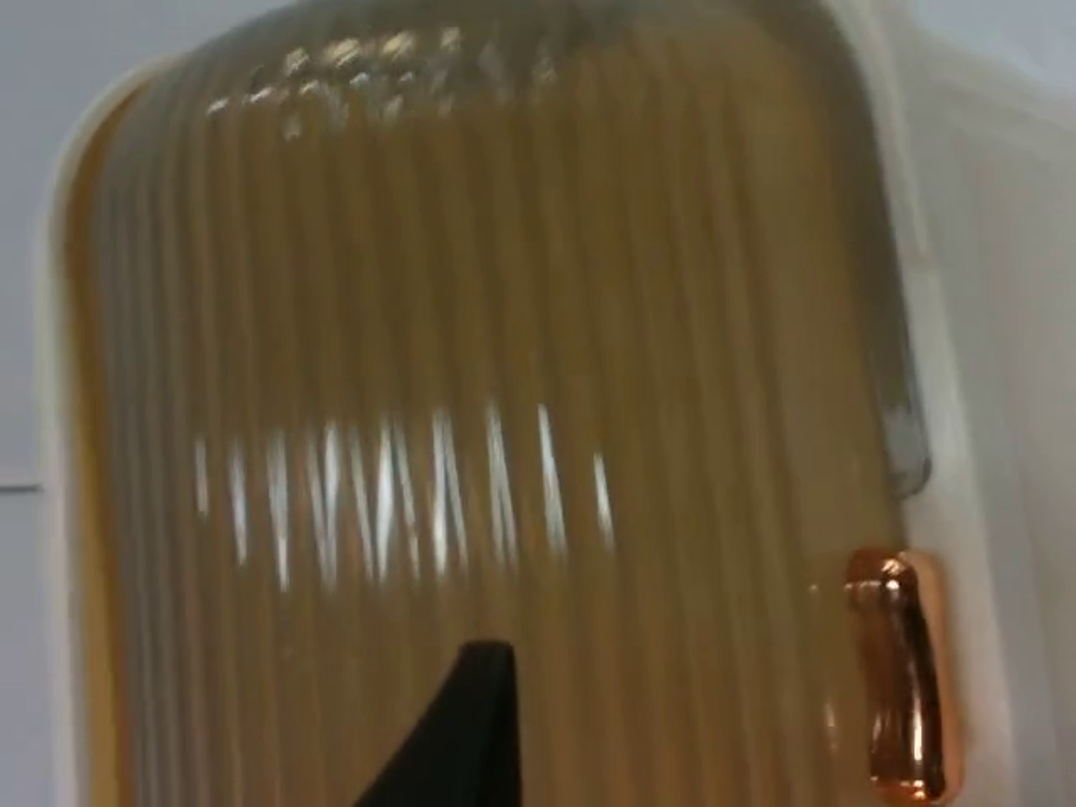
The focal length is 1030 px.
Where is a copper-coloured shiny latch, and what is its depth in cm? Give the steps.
Pixel: (895, 592)
Edge pixels: (867, 681), (950, 671)
Span in the image = √((950 − 867)² + (681 − 671)²) = 84 px
True span ≈ 1.4 cm
Distance from the camera = focal length × true span / span in the image = 1030 × 1.4 / 84 = 17.2 cm
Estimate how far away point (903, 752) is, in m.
0.182
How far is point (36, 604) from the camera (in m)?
0.493
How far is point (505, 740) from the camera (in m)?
0.135
